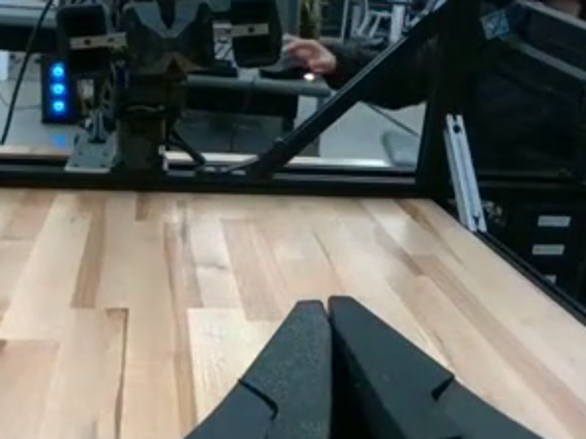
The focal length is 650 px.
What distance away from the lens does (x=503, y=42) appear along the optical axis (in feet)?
3.05

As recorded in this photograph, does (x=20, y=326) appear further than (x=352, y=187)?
No

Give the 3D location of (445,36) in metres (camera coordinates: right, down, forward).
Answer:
(0.176, -0.211, 0.750)

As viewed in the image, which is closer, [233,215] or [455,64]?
[233,215]

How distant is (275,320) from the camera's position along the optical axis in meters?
0.48

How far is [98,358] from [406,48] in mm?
509

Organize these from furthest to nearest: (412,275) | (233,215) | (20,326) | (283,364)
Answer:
(233,215)
(412,275)
(20,326)
(283,364)

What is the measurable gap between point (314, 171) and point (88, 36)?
354 mm

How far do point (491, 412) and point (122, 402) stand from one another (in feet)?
1.12

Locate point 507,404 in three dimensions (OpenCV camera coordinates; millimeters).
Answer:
(134, 116, 410)

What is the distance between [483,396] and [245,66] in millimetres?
337

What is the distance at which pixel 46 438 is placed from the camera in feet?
1.11

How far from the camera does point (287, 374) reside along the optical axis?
7.6cm

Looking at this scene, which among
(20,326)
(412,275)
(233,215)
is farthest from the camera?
(233,215)

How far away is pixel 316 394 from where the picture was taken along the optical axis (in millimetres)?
72

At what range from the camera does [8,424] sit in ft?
1.13

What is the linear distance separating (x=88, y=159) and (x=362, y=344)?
0.71 m

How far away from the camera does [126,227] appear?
2.053 feet

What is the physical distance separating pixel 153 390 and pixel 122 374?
27 mm

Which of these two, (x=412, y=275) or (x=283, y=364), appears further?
(x=412, y=275)

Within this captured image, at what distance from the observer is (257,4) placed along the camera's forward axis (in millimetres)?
556

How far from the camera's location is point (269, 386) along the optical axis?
0.240ft

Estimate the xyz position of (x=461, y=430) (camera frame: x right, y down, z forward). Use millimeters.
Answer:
(16, 21, 64)
